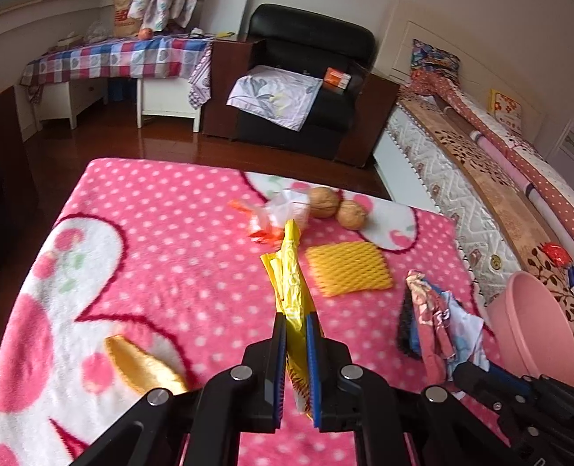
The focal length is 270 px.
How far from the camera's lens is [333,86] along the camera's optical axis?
4.479ft

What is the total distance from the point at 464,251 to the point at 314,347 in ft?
2.562

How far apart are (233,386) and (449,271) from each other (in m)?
0.322

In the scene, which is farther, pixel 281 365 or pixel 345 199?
pixel 345 199

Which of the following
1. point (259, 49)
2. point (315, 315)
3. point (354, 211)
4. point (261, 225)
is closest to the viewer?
point (315, 315)

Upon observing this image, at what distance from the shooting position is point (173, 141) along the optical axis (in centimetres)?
128.7

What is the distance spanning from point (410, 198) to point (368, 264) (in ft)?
2.889

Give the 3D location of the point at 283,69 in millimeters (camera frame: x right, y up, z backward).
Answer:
(-27, 983, -1415)

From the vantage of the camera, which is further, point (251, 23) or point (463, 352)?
point (251, 23)

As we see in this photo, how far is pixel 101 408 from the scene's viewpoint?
0.125 meters

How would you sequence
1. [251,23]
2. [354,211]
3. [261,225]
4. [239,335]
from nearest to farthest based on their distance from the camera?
[239,335], [261,225], [354,211], [251,23]

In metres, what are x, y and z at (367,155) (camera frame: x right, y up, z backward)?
(0.432, 0.430, -1.396)

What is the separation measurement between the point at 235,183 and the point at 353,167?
1.260m

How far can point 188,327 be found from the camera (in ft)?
0.622

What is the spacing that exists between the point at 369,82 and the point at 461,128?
0.488m

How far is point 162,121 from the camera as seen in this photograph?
4.637 ft

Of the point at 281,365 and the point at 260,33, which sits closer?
the point at 281,365

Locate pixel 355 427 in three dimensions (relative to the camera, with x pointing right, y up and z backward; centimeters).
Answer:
(1.9, -5.4, -6.0)

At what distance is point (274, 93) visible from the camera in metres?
1.143

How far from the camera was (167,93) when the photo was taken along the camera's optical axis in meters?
1.205

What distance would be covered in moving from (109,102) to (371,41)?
1.879 meters

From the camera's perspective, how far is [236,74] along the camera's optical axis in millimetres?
1103

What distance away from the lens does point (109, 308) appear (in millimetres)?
179
